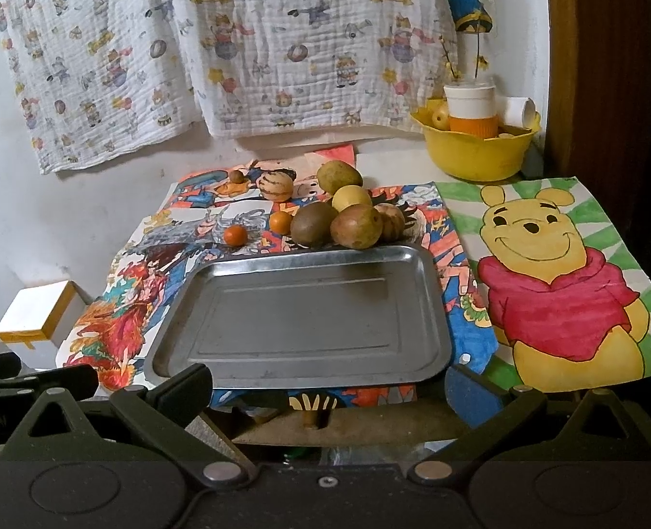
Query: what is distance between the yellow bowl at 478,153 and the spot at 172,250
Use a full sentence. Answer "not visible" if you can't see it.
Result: The distance of the yellow bowl at 478,153 from the spot at 172,250 is about 47.6 cm.
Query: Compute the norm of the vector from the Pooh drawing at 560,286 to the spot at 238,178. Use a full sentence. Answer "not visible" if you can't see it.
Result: As the crow flies, the Pooh drawing at 560,286 to the spot at 238,178 is 56.6 cm.
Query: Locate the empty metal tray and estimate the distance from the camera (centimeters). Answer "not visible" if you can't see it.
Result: 430,334, 32.0 cm
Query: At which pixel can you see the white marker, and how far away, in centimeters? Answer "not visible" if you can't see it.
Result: not visible
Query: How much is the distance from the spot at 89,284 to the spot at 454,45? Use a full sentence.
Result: The spot at 89,284 and the spot at 454,45 sit about 118.3 cm from each other.
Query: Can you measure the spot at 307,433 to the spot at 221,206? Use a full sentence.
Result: Measured point to point, the spot at 307,433 and the spot at 221,206 are 42.5 cm apart.
